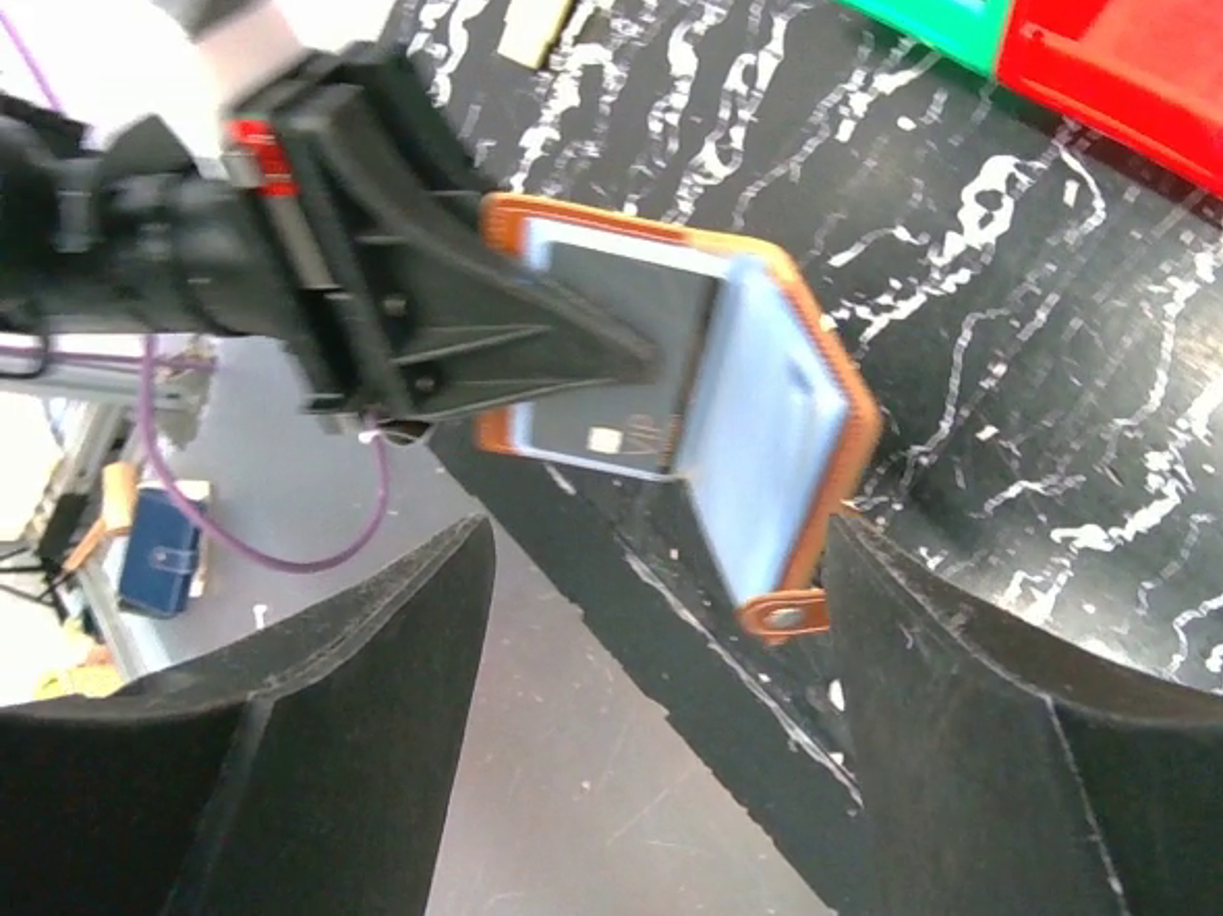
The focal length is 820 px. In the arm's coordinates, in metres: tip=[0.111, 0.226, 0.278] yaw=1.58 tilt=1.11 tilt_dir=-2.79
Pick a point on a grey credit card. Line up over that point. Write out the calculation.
Grey credit card: pixel (660, 289)
Going straight down, the gripper lands at: (996, 538)
Error right in the image ≈ -0.048 m
Error up in the image ≈ 0.074 m
Image right, in the arm's axes = (cos(yaw), sin(yaw)) = (cos(1.58), sin(1.58)) = (-0.009, 1.000)
Image up, in the arm's axes = (-sin(yaw), cos(yaw)) = (-1.000, -0.009)
Move = error right · image right + error up · image up = -0.048 · (-0.009, 1.000) + 0.074 · (-1.000, -0.009) = (-0.074, -0.049) m
Target = tip + move = (0.111, 0.226) + (-0.074, -0.049) = (0.037, 0.177) m
Distance to move = √((-0.074)² + (-0.049)²) = 0.089 m
Already lined up (within 0.02 m)? 0.089 ≥ 0.02, so no
